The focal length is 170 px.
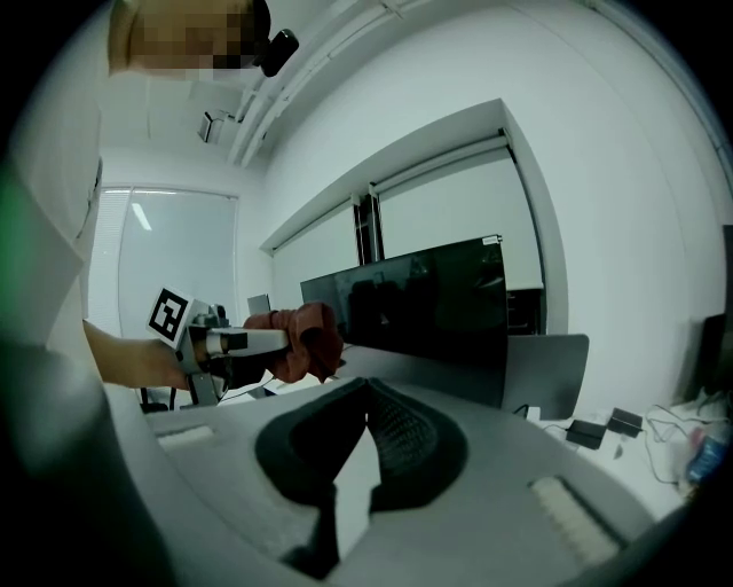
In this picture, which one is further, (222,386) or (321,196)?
(321,196)

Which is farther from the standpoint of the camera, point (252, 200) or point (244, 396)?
point (252, 200)

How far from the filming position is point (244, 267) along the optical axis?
5.333 ft

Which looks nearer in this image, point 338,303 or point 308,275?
point 338,303

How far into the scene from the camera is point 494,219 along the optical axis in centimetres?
57.8

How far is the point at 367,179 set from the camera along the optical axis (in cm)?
86.1

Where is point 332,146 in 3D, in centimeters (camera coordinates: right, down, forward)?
(-21.6, -90.2, 87.5)

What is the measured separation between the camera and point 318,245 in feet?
4.025

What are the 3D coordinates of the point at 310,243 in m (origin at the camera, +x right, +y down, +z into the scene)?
(-0.445, -0.377, 1.294)

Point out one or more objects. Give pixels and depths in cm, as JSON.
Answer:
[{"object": "cloth", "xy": [300, 338], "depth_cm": 20.0}, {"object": "monitor", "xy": [424, 311], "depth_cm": 32.5}]

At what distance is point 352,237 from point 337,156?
494 millimetres

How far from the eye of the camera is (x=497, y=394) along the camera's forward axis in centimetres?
24.2

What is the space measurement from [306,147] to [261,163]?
1183mm

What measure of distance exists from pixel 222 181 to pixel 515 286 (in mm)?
2666

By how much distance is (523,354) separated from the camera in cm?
32.5

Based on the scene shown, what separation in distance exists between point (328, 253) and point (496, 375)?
44.27 inches

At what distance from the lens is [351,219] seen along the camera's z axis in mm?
1007

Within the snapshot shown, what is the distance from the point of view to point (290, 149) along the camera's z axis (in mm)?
1288
